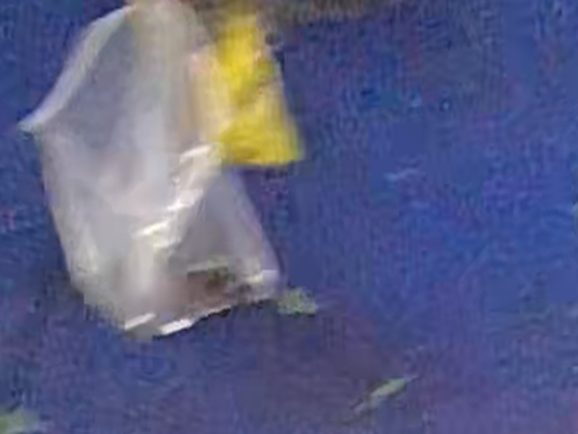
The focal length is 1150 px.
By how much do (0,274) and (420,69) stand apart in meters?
0.524

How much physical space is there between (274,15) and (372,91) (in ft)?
0.400

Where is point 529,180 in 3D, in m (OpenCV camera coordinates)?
(0.211, -0.030, 1.052)

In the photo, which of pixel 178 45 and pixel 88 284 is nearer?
pixel 178 45

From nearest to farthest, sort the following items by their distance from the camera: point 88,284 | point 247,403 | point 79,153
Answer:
point 79,153 < point 88,284 < point 247,403

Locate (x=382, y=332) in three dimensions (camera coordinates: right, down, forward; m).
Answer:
(0.094, 0.118, 1.184)

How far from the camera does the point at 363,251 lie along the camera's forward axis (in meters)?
1.118

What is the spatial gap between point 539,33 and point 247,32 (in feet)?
0.733

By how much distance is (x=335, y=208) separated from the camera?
108.0cm

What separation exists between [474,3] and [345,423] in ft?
1.816

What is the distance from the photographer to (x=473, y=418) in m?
1.256

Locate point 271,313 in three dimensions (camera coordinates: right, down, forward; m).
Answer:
(-0.018, 0.100, 1.189)

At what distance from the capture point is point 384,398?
48.95 inches

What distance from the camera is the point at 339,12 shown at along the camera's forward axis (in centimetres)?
88.4

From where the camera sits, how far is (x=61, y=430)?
1.317m

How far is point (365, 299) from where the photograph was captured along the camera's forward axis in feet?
3.793

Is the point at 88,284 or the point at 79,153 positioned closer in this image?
the point at 79,153

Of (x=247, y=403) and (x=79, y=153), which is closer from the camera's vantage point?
(x=79, y=153)

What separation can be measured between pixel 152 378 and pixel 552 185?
482 millimetres

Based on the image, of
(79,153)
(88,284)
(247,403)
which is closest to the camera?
(79,153)

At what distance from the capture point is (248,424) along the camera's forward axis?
128.6 centimetres

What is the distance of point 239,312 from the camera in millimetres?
1187

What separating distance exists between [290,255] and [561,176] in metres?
0.263
